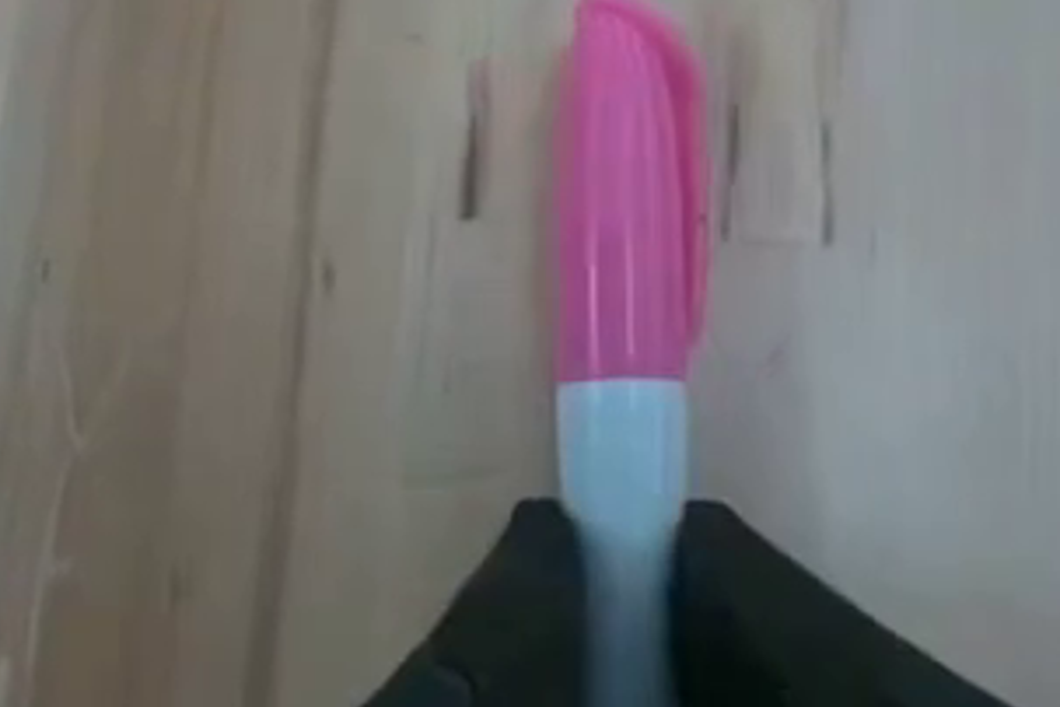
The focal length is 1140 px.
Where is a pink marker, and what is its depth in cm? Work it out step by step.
Position in the image: (631, 117)
Opposite edges: (561, 474), (687, 474)
Size in the image = 687 - 561 = 126 px
Real size: about 1.1 cm
Distance = focal length * real size / size in the image = 1140 * 1.1 / 126 = 10.0 cm
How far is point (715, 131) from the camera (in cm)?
11.4
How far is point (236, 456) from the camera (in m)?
0.110
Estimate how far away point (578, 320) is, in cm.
10.2
